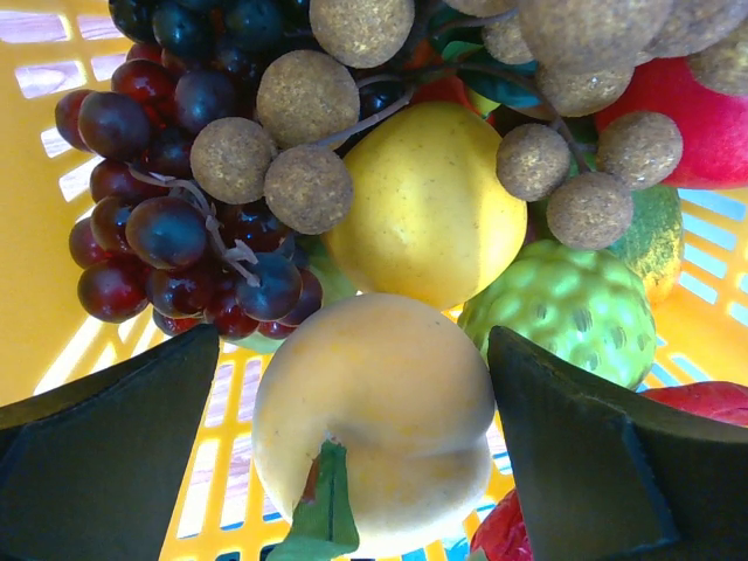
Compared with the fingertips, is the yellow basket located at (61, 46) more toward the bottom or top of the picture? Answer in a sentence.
The yellow basket located at (61, 46) is closer to the top edge than the fingertips.

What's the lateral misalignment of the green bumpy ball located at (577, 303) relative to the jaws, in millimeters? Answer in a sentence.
That's 81 mm right.

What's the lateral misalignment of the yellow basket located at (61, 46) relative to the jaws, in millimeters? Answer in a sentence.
That's 100 mm left.

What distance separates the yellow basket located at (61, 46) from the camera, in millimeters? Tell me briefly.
Maybe 155 mm.

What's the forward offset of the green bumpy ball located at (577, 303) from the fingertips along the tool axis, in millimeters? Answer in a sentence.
The green bumpy ball located at (577, 303) is 17 mm ahead.

